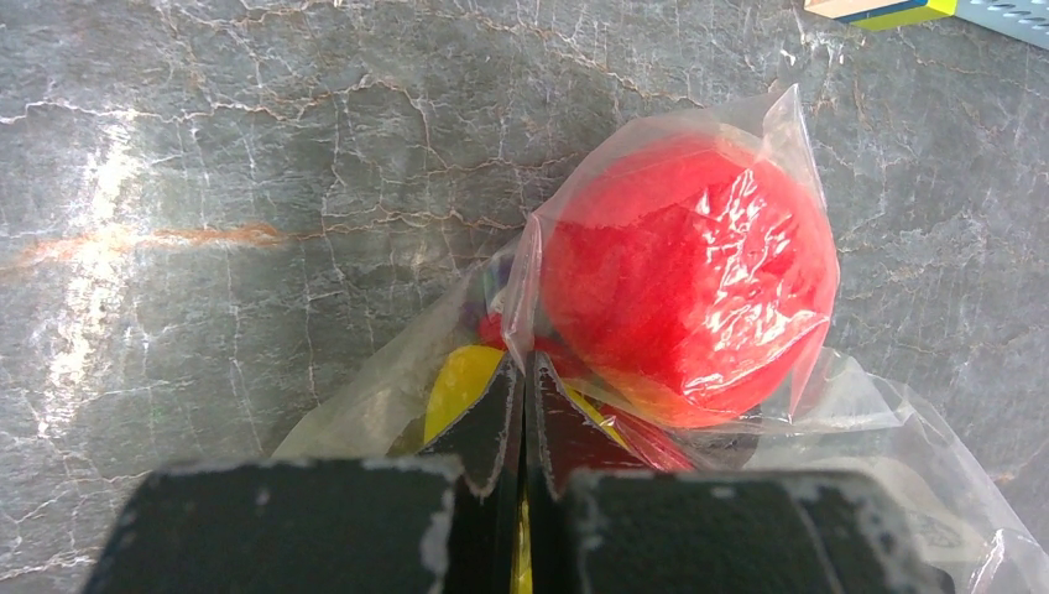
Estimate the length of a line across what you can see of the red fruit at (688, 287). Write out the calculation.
True span ≈ 7.0 cm
Endpoints: (604, 377), (791, 178)
Apparent span = √((791 - 604)² + (377 - 178)²) = 273 px
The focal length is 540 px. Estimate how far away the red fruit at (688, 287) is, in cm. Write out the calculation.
Distance = focal length · true span / apparent span = 540 · 7.0 / 273 = 13.8 cm
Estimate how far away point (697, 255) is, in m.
0.131
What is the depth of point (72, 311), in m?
0.126
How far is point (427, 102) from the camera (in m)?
0.154
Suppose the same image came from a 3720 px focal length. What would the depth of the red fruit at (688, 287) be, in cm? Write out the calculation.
Distance = focal length · true span / apparent span = 3720 · 7.0 / 273 = 95.4 cm
